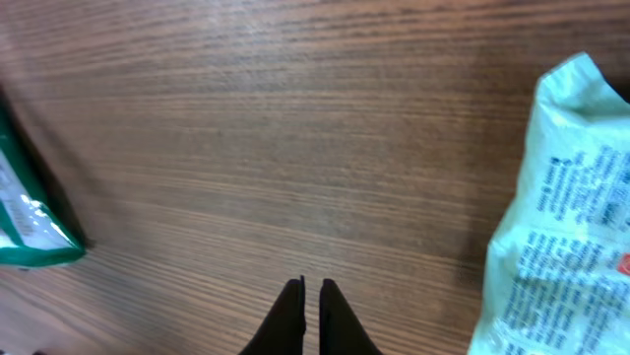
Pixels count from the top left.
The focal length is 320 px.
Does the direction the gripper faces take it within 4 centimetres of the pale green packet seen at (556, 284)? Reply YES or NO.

NO.

